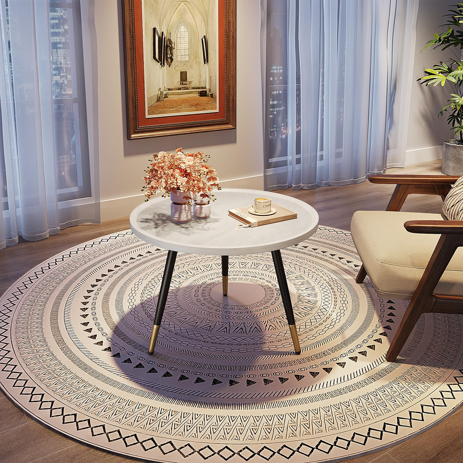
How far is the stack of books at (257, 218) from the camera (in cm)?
246.3
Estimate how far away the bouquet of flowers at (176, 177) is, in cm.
232.8
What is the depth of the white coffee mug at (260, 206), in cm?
246.9
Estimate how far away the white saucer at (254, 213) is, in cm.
250.2
